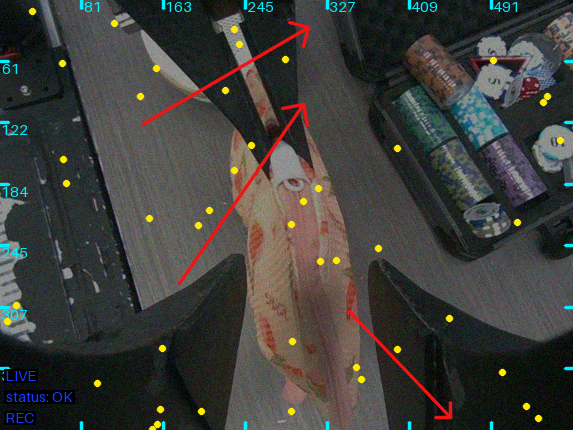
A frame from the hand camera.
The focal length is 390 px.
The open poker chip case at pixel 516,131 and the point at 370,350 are 11 inches apart.
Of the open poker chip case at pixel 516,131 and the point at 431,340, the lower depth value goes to the point at 431,340.
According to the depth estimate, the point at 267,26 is 5 inches from the camera.
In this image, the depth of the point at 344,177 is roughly 18 inches.
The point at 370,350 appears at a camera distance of 16 inches.
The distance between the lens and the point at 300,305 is 6 inches.
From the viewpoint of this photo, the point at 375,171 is 18 inches away.
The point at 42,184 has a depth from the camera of 18 inches.
